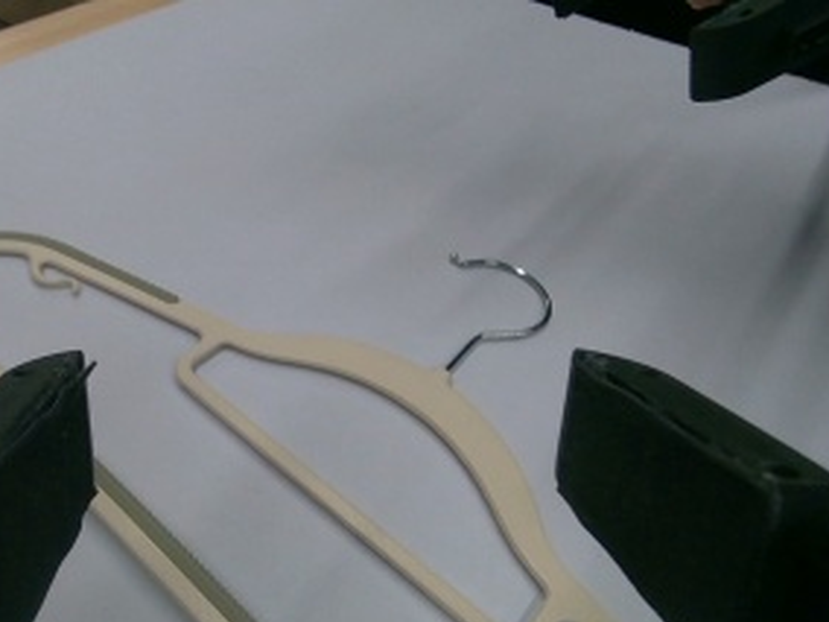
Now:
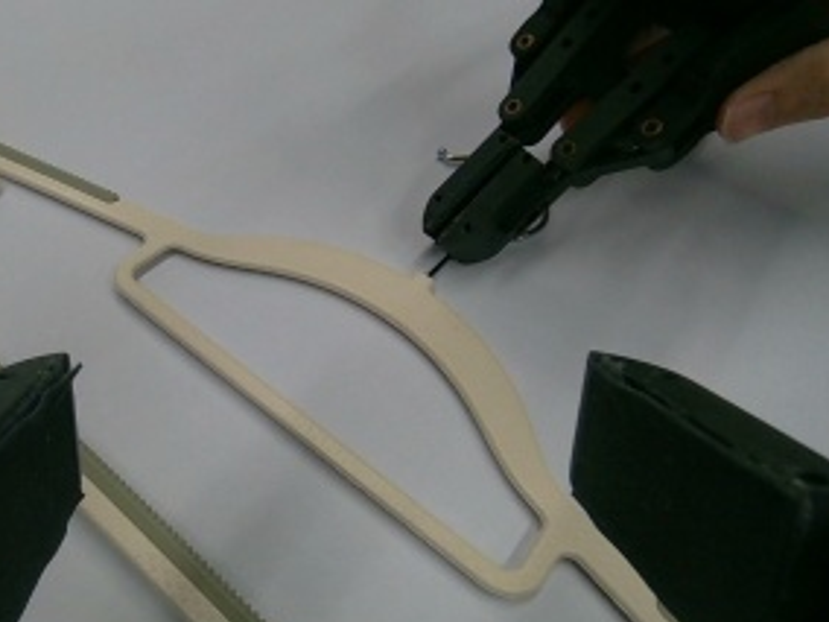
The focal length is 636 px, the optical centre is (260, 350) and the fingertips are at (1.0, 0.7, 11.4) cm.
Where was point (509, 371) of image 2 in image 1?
[517, 456]
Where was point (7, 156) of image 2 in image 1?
[84, 261]
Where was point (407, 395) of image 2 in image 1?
[426, 477]
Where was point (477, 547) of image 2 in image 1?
[487, 614]
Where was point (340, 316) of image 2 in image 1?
[368, 406]
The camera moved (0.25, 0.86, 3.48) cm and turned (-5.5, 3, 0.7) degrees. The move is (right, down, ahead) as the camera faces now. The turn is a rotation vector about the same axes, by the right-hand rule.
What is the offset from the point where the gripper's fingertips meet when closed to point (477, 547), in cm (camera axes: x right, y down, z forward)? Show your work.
Same point in image 1: (487, 614)
Lens distortion: small
Corrected for the turn = (487, 614) rotated by (5.5, -3, -0.7) degrees = (446, 539)
Shift in x = 446 - 477 = -31 px
Pixels from centre = 446 - 260 = 186 px
Depth = (focal length * move right - pixels from centre * move ahead) / shift = (636 * 0.25 - 186 * 3.48) / (-31) = (159 - 647.28) / (-31) = -488.28 / (-31) = 15.8 cm
Right of the camera = (x - centre x) * depth / focal length = (477 - 260) * 15.8 / 636 = 5.4 cm
Down from the camera = (y - centre y) * depth / focal length = (547 - 350) * 15.8 / 636 = 4.9 cm
Offset = (right, down, depth) - fingertips = (5.4, 4.9, 15.8) - (1.0, 0.7, 11.4) = (4.4, 4.2, 4.4) cm
Would the fingertips close on that exact spot? no
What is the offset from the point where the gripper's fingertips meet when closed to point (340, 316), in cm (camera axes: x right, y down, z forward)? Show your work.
Same point in image 1: (368, 406)
Lens distortion: small
Corrected for the turn = (368, 406) rotated by (5.5, -3, -0.7) degrees = (334, 343)
Shift in y = 343 - 316 = 27 px
Pixels from centre = 343 - 350 = -7 px
Depth = (focal length * move down - pixels from centre * move ahead) / shift = (636 * 0.86 - (-7) * 3.48) / 27 = (546.96 - (-24.36)) / 27 = 571.32 / 27 = 21.2 cm
Right of the camera = (x - centre x) * depth / focal length = (340 - 260) * 21.2 / 636 = 2.7 cm
Down from the camera = (y - centre y) * depth / focal length = (316 - 350) * 21.2 / 636 = -1.1 cm
Offset = (right, down, depth) - fingertips = (2.7, -1.1, 21.2) - (1.0, 0.7, 11.4) = (1.7, -1.8, 9.8) cm
Would the fingertips close on that exact spot? no
